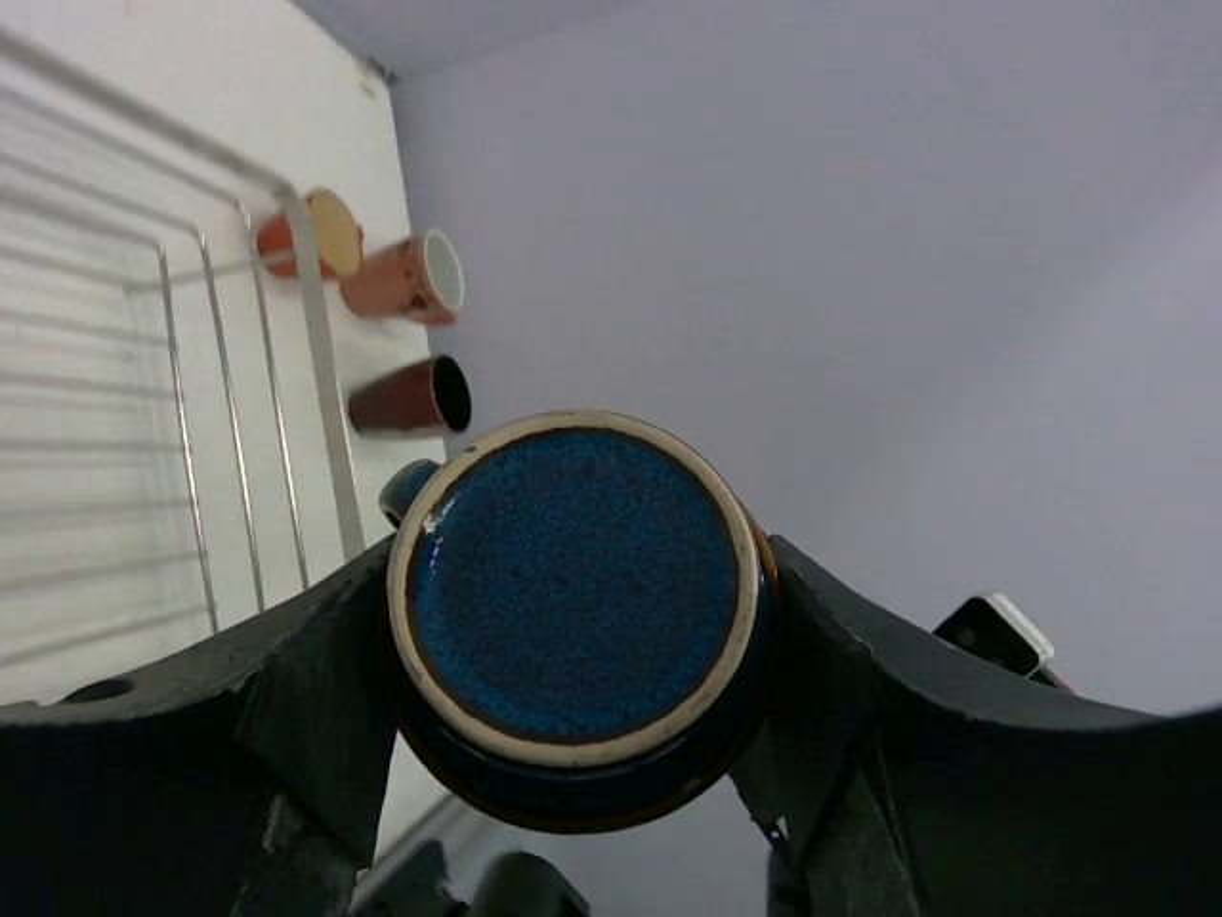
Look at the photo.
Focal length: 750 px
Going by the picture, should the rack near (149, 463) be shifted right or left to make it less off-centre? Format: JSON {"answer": "right"}
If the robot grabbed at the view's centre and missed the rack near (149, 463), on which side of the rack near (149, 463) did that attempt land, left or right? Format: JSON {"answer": "right"}
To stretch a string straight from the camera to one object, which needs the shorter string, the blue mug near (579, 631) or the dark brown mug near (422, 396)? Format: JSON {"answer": "the blue mug"}
